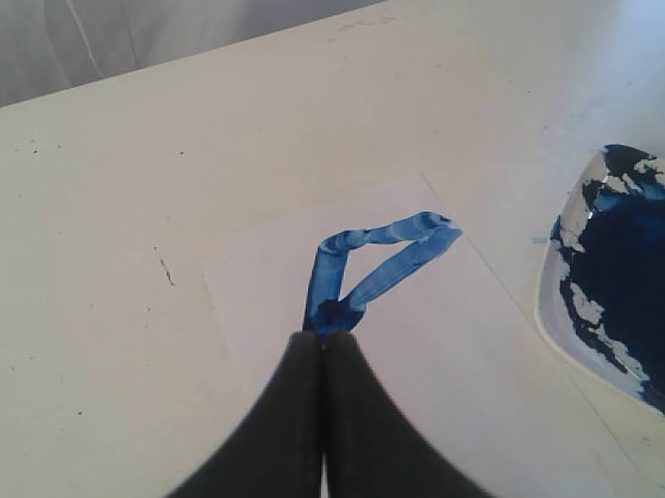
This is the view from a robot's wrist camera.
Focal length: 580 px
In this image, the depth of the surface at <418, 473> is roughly 7.2 centimetres.
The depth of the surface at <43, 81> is 71.0 centimetres.
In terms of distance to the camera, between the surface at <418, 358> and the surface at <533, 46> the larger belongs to the surface at <533, 46>.
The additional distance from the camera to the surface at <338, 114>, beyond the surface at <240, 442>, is 51.3 centimetres.
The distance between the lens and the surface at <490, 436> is 39.7 centimetres.
